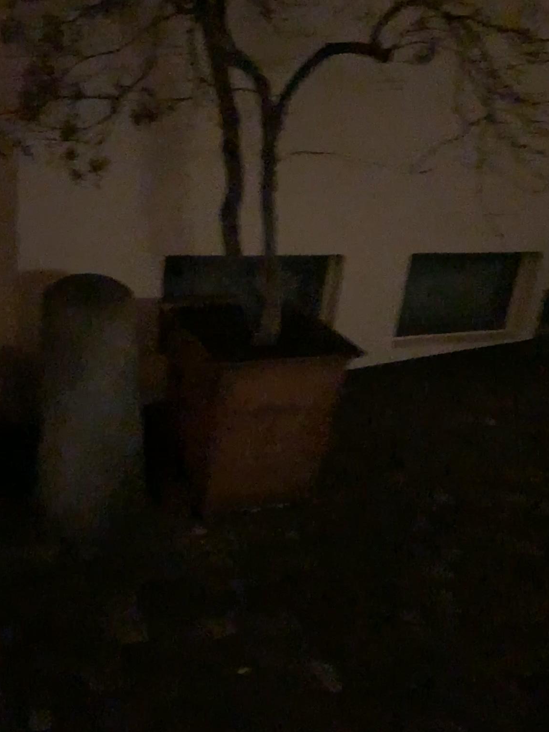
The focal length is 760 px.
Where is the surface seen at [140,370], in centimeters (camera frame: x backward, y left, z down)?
(-224, 39, 1)

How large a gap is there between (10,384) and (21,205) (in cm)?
61

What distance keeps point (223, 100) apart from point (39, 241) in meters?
0.85

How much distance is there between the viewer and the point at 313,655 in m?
1.94

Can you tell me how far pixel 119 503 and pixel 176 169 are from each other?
112 cm

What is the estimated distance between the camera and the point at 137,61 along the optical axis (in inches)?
78.9

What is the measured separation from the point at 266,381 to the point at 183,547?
574mm

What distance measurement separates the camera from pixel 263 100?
6.85 feet

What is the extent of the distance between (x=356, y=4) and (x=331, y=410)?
1453mm

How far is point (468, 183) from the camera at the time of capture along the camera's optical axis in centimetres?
315

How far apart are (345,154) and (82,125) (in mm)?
1227

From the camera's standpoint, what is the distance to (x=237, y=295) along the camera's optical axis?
9.04ft

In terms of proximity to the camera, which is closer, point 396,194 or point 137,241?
point 137,241

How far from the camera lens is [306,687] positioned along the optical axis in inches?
72.4

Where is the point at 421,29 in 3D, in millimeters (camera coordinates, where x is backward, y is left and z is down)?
(-2094, -404, -929)

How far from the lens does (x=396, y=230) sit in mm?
3078

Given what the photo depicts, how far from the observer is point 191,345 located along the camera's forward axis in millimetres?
2357

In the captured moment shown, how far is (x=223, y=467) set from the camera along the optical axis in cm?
230

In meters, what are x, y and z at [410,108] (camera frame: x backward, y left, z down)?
(-2.82, -0.50, -0.95)
